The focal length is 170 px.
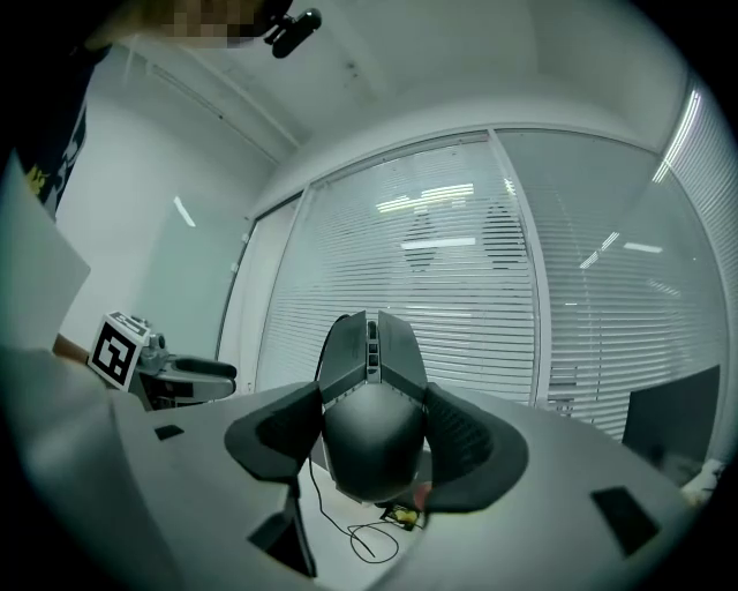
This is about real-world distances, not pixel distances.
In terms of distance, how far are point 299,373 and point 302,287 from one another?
453 mm

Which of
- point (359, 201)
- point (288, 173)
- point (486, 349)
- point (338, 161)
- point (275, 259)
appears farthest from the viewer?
point (288, 173)

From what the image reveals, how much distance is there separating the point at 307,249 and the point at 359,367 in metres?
1.06

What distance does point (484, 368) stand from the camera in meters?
0.44

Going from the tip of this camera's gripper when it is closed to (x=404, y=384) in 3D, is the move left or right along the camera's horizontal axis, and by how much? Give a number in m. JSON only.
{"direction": "right", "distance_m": 0.025}

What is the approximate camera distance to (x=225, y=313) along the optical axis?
160.9 centimetres

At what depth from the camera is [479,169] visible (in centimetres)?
61.6

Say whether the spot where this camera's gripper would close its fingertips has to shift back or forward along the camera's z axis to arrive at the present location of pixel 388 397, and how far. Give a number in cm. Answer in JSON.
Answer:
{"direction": "back", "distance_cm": 2.0}

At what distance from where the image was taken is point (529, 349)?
1.260 feet

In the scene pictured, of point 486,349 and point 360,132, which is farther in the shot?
point 360,132

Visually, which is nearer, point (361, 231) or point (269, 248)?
point (361, 231)

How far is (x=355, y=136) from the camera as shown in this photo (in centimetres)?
118.0

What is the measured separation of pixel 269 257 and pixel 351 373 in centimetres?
162.2

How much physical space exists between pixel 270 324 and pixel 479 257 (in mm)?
1155

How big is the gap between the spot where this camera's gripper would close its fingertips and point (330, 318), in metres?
0.70

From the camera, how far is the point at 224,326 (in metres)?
1.57

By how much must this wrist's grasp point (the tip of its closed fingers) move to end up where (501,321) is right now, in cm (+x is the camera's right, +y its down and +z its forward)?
(39.8, 2.6, 34.5)

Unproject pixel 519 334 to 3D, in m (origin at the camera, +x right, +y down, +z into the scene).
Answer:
(0.433, 0.114, 0.413)

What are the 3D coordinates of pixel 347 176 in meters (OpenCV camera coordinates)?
(-0.162, -0.830, 1.074)

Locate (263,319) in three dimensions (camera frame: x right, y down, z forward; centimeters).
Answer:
(-71.6, 16.0, 105.2)

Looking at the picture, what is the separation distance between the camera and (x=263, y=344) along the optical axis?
0.99 metres

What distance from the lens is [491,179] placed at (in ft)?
1.89

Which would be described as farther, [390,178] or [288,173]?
[288,173]

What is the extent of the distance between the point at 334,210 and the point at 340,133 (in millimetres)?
1175

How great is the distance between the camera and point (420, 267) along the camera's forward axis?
24.98 inches

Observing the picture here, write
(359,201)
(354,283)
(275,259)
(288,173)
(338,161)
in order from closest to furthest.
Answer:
(354,283), (359,201), (338,161), (275,259), (288,173)

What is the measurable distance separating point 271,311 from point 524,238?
52.31 inches
